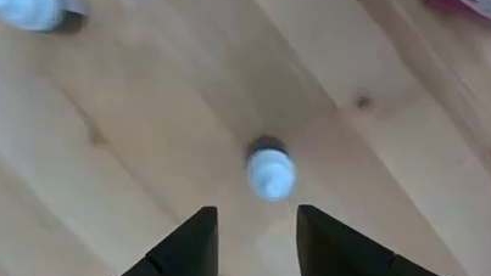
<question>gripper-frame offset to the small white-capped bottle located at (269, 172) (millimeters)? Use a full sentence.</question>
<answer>From the current fingertip position, the small white-capped bottle located at (269, 172) is reached by moving 4 mm to the right, 3 mm up and 33 mm forward.</answer>
